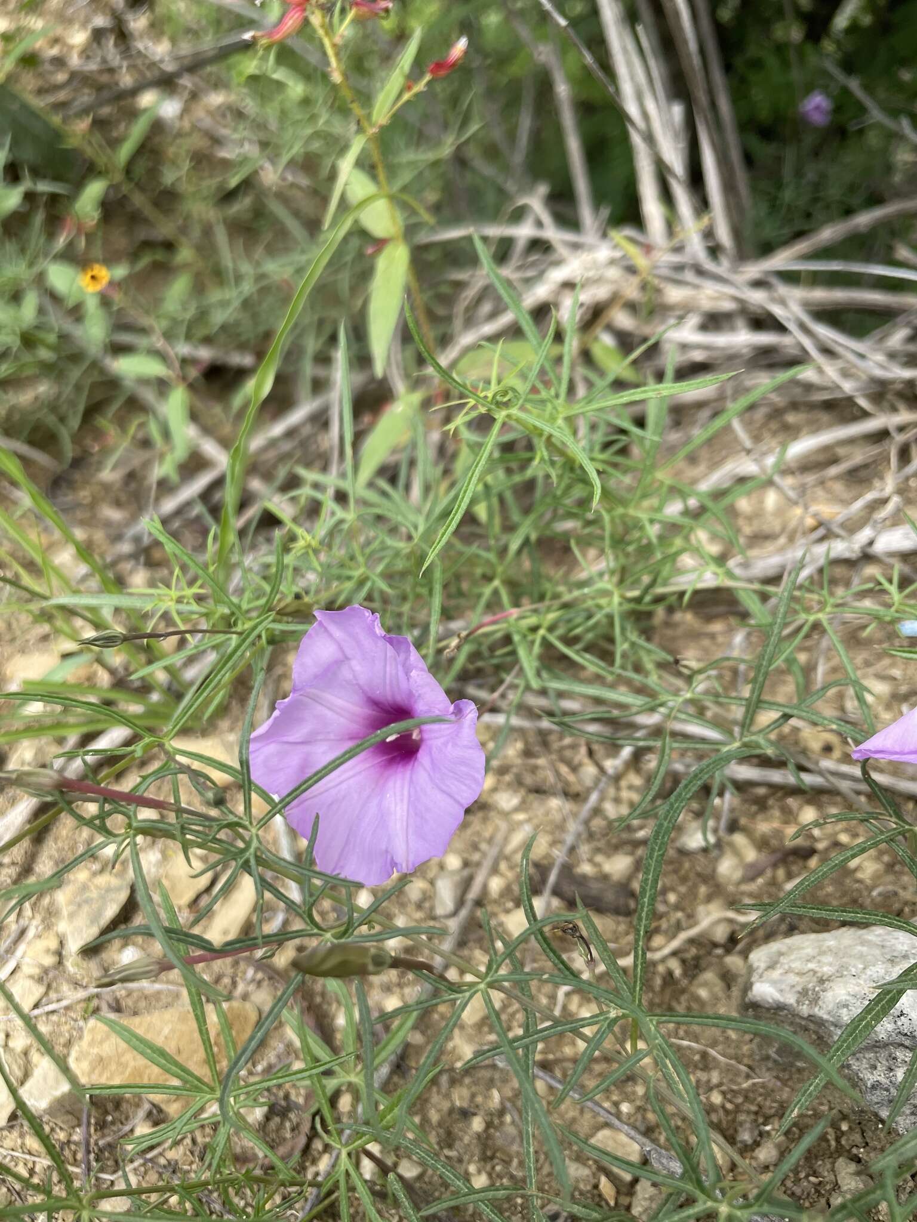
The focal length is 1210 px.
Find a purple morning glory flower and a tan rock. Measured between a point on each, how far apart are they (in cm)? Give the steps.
Purple morning glory flower: at (385, 775), depth: about 32.6 cm
Tan rock: at (165, 1033), depth: about 33.7 cm
Offset in the image plane: about 9.6 cm
Depth offset = 33.7 - 32.6 = 1.1 cm
Distance = sqrt(offset in the image plane^2 + depth offset^2) = sqrt(9.6^2 + 1.1^2) = 9.7 cm
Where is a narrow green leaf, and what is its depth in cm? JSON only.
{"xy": [268, 377], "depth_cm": 34.9}
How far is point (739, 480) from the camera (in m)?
0.447
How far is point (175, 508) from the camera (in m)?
0.498
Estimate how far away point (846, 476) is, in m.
0.436
